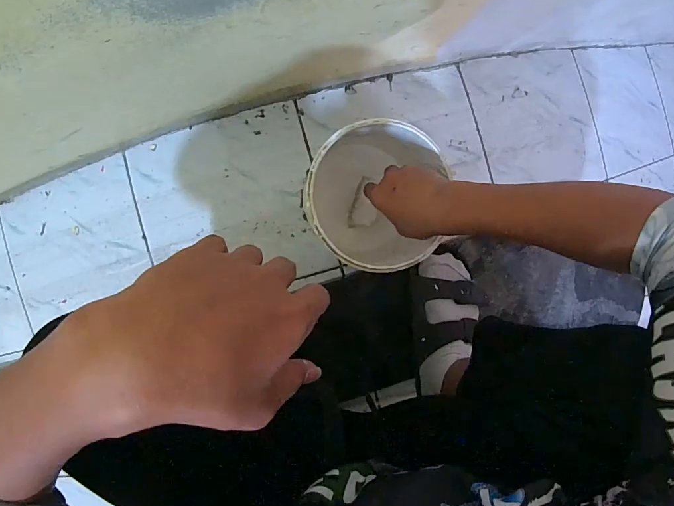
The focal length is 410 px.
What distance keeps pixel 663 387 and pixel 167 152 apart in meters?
0.684

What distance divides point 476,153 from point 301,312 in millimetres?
577

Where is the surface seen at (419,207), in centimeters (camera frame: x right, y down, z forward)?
(8.6, -4.7, 41.7)

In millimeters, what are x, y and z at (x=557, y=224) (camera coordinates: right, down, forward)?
(183, -21, 302)

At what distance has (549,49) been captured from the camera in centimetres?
68.2

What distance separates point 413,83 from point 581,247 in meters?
0.467

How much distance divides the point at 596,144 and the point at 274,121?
664mm

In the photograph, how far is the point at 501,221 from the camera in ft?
1.132

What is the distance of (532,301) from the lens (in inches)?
27.20

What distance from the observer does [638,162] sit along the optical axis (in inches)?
29.27

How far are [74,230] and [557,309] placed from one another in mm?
896

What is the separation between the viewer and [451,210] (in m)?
0.386

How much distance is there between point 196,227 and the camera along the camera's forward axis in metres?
0.633

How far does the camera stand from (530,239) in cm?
33.0

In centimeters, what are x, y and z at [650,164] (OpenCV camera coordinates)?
(76.5, -19.9, 75.3)

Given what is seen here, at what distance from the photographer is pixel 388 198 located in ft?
1.467

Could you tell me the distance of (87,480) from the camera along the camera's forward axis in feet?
0.824
